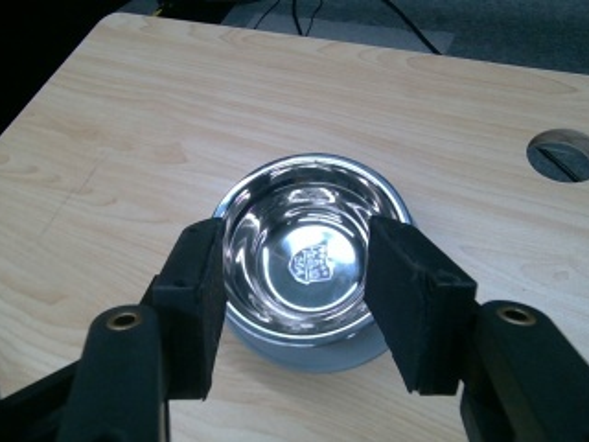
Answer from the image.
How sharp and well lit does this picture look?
It is a little soft and grainy, with fairly dim lighting and bright reflections on the shiny metal.
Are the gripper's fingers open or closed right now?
The gripper is open, with a wide gap between its two fingers.
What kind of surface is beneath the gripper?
It is a light tabletop with a wood-grain look and a round hole near the right edge.
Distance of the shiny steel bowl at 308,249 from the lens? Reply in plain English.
Maybe 305mm.
